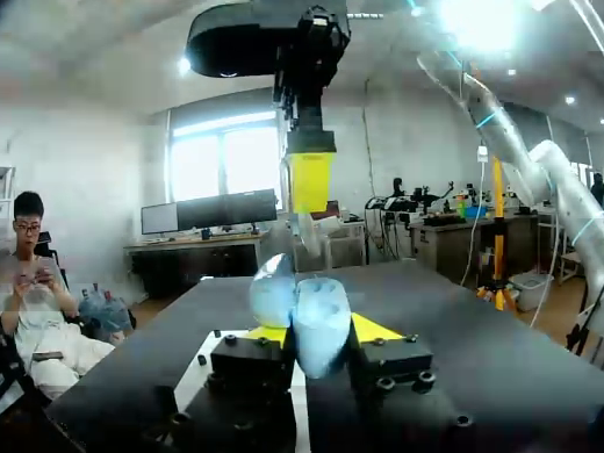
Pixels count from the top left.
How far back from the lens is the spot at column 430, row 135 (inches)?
It's about 100.0 inches away.
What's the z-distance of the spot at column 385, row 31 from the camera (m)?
Approximately 1.680 metres.
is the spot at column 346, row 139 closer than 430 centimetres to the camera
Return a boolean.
true
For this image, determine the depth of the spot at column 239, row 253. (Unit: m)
Close to 2.216 metres.
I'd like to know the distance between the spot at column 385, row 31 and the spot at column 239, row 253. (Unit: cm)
Somewhere around 255.2 centimetres.
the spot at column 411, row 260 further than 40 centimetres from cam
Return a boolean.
true
